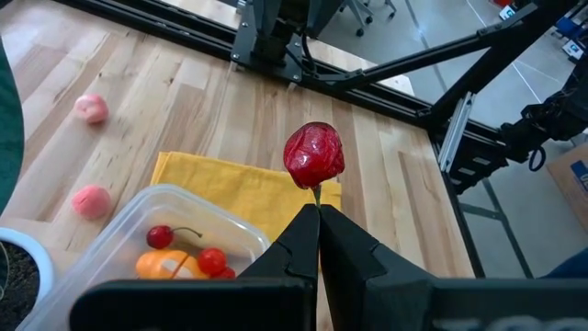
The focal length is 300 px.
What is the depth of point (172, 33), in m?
0.487
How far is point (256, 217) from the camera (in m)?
0.353
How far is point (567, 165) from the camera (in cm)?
262.6
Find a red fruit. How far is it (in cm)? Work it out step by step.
Position in the image: (313, 154)
Opposite edges: (294, 182), (339, 139)
Apparent size = sqrt((339 - 294)^2 + (182 - 139)^2) = 62 px
Actual size ≈ 2.2 cm
Distance = focal length * actual size / apparent size = 300 * 2.2 / 62 = 10.6 cm
